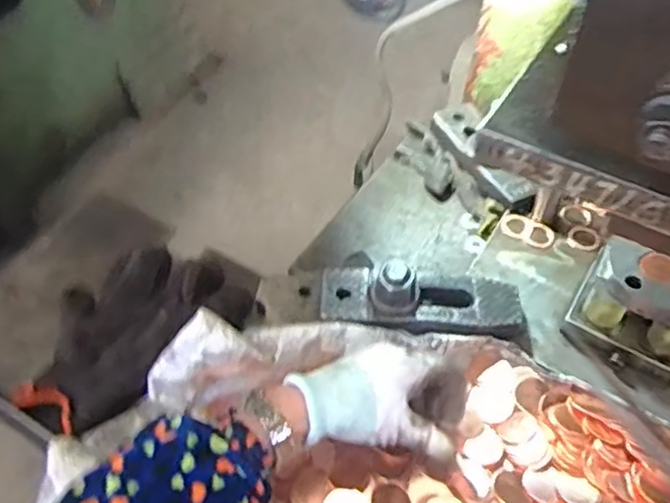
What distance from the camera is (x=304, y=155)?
2122 millimetres

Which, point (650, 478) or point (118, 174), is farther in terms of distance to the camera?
point (118, 174)

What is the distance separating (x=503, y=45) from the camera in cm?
75.7

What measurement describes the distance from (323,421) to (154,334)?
0.629 feet

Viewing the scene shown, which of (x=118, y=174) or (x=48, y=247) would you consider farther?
(x=118, y=174)

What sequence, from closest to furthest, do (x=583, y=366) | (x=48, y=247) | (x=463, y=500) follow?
1. (x=463, y=500)
2. (x=583, y=366)
3. (x=48, y=247)

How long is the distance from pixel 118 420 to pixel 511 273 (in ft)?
1.206

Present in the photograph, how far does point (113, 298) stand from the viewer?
63.6cm

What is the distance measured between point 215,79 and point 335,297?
2014 mm

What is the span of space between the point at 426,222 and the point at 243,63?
191.7 centimetres

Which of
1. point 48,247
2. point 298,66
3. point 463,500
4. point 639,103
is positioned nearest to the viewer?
point 639,103

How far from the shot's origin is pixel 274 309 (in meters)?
0.614

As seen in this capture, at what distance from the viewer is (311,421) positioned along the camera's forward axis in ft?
1.517

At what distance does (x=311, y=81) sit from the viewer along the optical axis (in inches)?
96.09

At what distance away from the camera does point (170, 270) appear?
0.663 metres

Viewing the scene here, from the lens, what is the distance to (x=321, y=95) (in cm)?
242.6

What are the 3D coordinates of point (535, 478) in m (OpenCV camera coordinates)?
(0.148, 0.167, 0.512)

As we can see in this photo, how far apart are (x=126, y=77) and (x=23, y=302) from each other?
168.8 cm

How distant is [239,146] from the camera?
2.179m

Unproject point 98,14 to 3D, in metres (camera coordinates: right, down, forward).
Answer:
(-0.691, -0.694, 1.972)

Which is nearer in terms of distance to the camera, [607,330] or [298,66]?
[607,330]

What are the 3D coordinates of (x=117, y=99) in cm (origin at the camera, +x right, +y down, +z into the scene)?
(-69.9, -48.9, 218.0)
